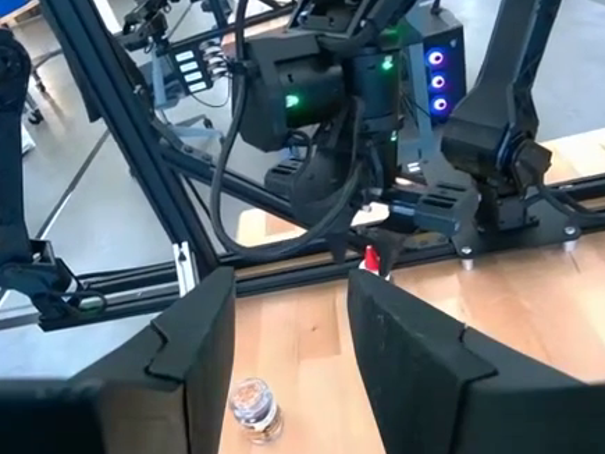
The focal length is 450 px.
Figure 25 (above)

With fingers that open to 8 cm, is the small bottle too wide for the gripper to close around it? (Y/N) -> N
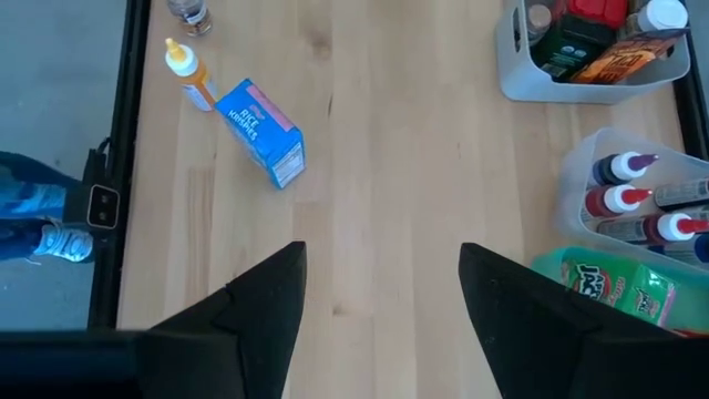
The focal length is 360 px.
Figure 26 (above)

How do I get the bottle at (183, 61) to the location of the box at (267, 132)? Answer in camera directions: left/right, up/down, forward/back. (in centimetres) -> right: 9.2, down: 7.6, back: 3.7
